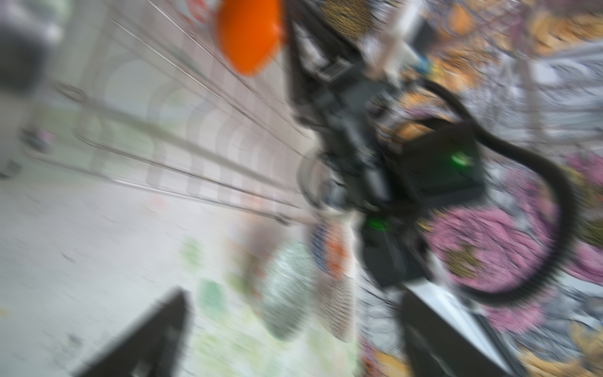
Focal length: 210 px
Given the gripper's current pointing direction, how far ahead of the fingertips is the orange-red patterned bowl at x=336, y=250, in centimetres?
31.1 centimeters
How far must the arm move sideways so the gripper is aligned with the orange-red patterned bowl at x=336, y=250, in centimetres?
right by 10.3 centimeters
